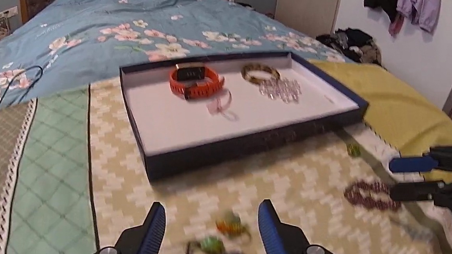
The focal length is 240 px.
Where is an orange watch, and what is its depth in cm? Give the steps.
Position in the image: (189, 90)
Edge pixels: (170, 83), (224, 78)
Size in the image = √((224 - 170)² + (83 - 78)²) = 54 px
Real size ≈ 7.1 cm
Depth = focal length × real size / size in the image = 240 × 7.1 / 54 = 31.6 cm
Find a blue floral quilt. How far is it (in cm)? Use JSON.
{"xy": [90, 33], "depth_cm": 66.4}
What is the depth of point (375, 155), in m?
0.244
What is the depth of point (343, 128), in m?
0.279
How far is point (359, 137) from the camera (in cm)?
26.8
